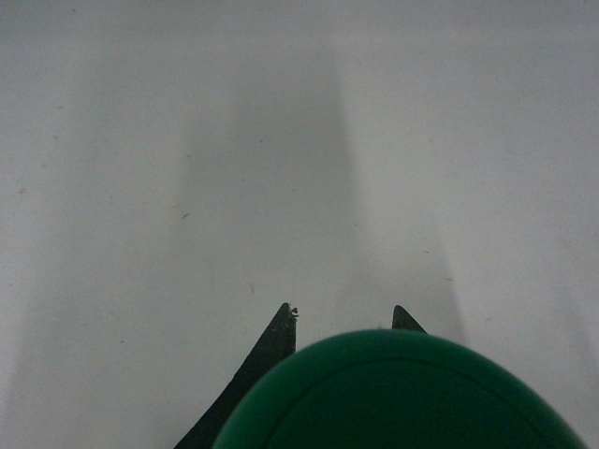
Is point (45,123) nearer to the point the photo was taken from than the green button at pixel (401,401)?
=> No.
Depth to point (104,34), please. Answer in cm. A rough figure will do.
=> 17 cm.
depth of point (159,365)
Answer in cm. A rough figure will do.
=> 11 cm.
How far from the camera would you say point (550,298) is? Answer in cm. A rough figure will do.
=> 12 cm.
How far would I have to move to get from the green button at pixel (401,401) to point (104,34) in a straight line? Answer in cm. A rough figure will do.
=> 19 cm.
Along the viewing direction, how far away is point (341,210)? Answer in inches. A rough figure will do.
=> 5 in.
